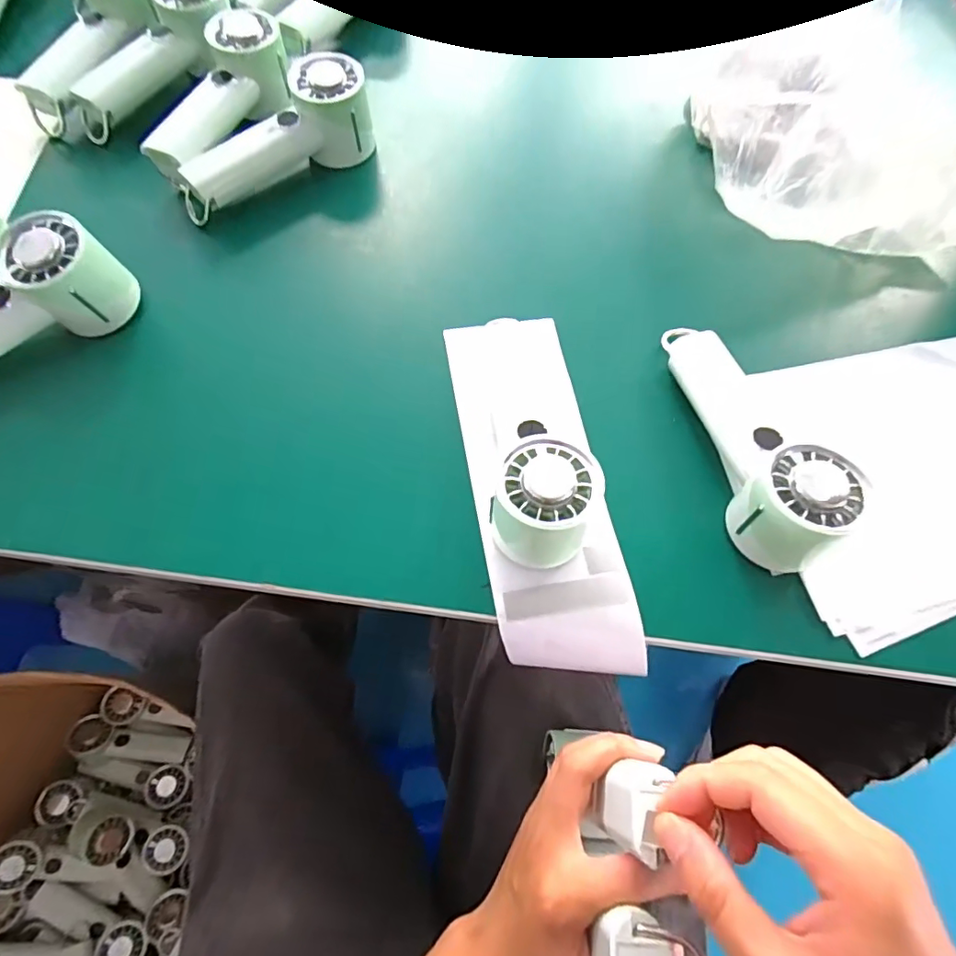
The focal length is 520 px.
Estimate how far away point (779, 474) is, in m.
0.33
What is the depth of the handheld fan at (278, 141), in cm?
46.4
